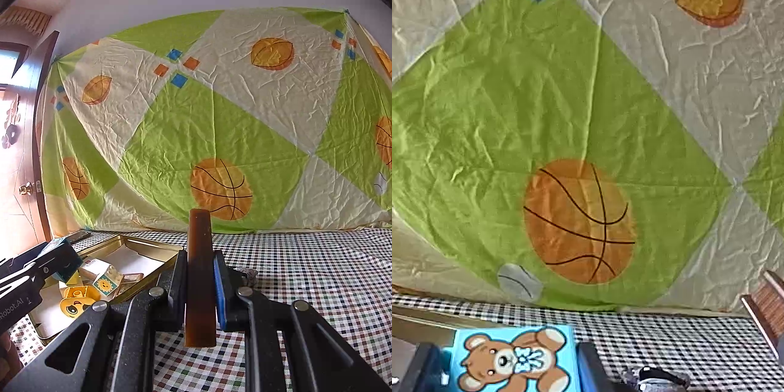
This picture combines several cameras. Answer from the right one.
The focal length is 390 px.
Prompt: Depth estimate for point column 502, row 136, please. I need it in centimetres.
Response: 45.8 centimetres

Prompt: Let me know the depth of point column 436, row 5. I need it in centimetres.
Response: 42.1 centimetres

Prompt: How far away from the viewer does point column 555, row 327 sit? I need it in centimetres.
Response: 11.3 centimetres

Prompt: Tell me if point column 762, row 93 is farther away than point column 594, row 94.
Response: yes

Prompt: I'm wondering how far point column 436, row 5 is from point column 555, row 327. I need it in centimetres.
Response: 45.4 centimetres

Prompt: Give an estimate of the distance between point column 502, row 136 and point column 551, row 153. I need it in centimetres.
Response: 6.4 centimetres

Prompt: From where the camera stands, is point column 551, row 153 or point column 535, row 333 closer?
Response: point column 535, row 333

